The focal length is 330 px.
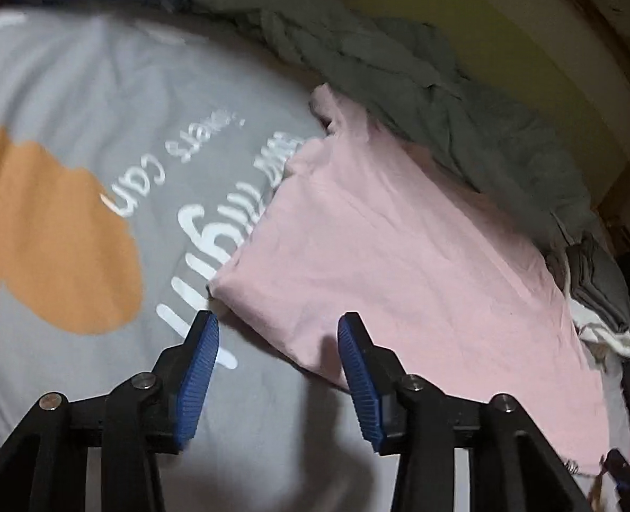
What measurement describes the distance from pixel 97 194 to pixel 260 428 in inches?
4.42

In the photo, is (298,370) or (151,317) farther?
(298,370)

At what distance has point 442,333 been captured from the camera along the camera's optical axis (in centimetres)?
18.1

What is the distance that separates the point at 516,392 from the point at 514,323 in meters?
0.08

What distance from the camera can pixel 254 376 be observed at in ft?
0.36

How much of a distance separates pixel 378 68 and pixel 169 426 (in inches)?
28.32

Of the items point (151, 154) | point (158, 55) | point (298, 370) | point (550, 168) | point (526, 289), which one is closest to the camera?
point (298, 370)

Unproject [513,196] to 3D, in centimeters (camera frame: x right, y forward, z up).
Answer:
(41.3, 57.4, 11.3)

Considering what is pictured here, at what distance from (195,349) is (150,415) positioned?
27 mm

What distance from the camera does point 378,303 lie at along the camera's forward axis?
6.47 inches

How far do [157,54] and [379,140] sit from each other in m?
0.29

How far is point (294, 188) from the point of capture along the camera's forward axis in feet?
0.56

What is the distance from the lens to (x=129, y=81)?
0.593 feet

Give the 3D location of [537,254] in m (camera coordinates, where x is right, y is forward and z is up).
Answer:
(0.342, 0.414, -0.004)

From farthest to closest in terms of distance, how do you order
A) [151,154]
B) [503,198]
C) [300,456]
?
1. [503,198]
2. [151,154]
3. [300,456]

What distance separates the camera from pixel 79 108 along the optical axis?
0.438 ft

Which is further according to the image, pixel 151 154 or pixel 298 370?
pixel 151 154

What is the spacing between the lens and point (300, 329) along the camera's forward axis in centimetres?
12.3

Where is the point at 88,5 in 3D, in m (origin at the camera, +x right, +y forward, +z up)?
(-0.286, 0.252, 0.329)

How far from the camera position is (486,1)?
739 mm

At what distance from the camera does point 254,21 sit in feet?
1.66

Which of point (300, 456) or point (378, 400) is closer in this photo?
point (378, 400)

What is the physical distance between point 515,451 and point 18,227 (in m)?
0.17
